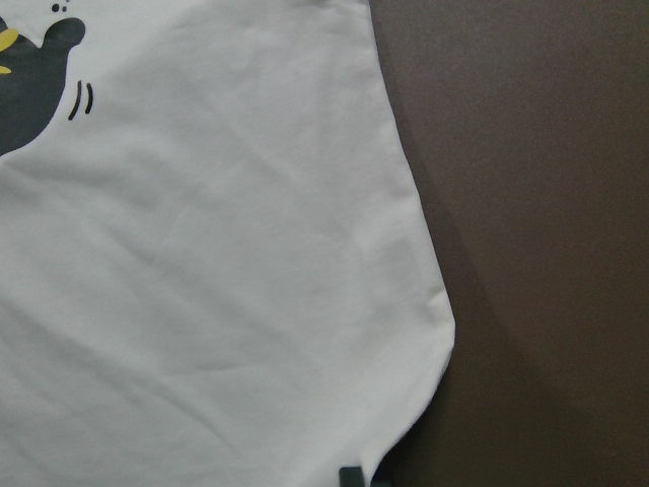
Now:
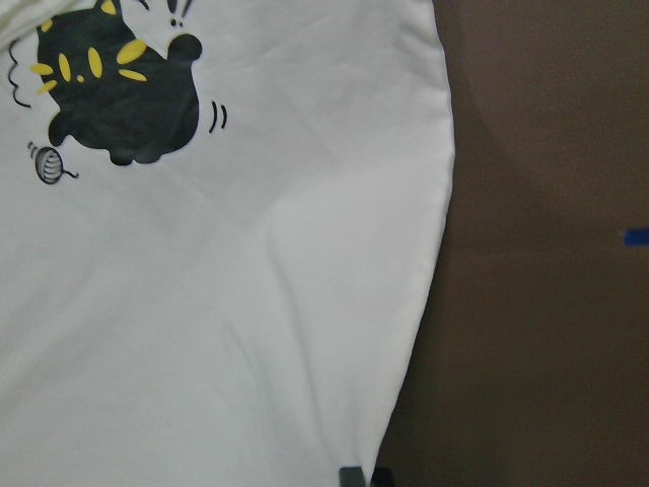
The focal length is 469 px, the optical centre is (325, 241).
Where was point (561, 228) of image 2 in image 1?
out of view
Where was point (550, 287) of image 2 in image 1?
out of view
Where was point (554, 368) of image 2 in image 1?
out of view
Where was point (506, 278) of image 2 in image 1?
out of view
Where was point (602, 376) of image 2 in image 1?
out of view
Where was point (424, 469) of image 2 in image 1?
out of view
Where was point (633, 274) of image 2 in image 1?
out of view
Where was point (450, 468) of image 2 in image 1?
out of view
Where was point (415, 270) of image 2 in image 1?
out of view
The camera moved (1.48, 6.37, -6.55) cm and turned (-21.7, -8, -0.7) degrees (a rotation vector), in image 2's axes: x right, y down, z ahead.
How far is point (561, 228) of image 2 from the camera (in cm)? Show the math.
In image 1: out of view, so can't triangulate
Estimated depth ≈ 27.7 cm
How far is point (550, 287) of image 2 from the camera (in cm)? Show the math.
In image 1: out of view, so can't triangulate
Estimated depth ≈ 28.8 cm
